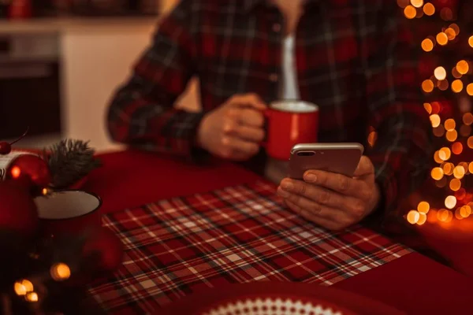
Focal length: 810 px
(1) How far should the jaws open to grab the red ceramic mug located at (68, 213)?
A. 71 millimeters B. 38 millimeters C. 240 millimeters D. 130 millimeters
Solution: A
